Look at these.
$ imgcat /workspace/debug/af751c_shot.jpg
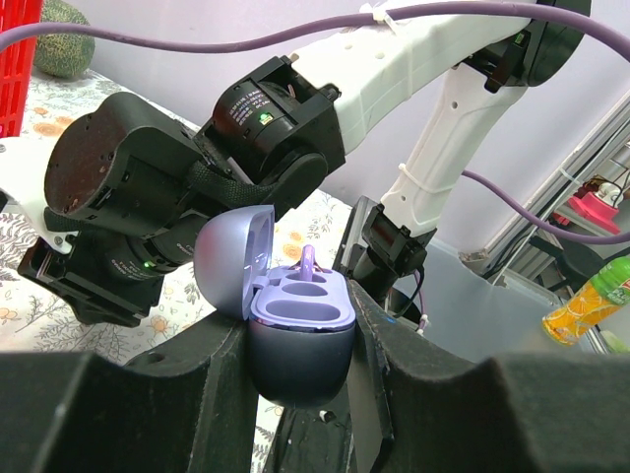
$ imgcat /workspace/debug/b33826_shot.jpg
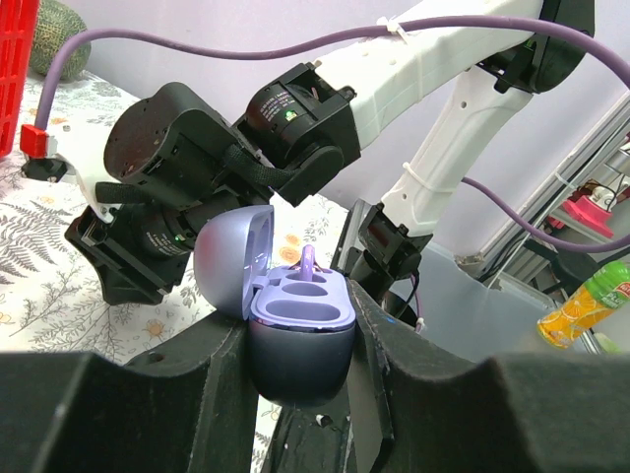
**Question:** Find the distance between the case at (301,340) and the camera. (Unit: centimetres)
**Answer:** Close to 8.6 centimeters.

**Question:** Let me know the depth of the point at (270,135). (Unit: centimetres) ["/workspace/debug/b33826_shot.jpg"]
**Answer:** Around 28.1 centimeters.

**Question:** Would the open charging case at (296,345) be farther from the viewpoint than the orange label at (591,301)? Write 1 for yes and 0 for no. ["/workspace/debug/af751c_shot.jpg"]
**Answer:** 0

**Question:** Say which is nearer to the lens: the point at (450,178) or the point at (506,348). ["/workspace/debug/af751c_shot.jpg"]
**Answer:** The point at (450,178) is closest.

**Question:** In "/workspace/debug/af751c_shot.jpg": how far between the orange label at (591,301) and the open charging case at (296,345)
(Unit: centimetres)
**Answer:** About 76.0 centimeters.

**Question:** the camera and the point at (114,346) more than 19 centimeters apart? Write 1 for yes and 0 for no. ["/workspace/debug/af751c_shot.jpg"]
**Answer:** 1

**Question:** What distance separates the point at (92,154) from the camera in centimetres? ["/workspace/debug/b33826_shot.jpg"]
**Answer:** The camera is 28.5 centimeters from the point at (92,154).

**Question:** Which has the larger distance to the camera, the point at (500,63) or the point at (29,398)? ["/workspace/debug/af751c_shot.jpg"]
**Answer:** That would be the point at (500,63).

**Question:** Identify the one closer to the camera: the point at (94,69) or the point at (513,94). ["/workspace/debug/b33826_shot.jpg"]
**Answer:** The point at (513,94) is the nearer one.

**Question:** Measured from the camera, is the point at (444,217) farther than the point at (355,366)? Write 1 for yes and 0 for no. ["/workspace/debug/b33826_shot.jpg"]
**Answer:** 1

